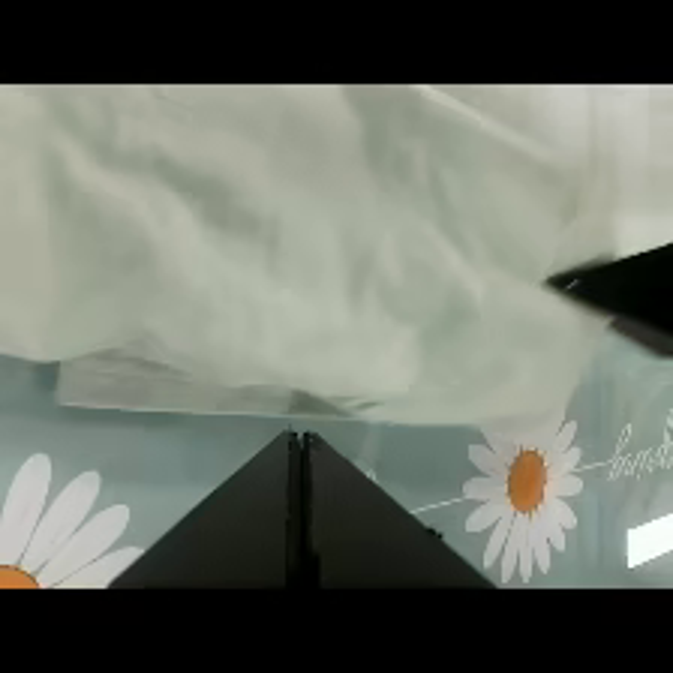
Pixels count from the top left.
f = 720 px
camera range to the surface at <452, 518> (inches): 15.9
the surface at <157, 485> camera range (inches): 11.6
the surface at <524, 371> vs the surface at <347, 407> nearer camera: surface at <347, 407>
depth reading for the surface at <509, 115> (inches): 17.0
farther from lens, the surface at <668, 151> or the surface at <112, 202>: surface at <668, 151>
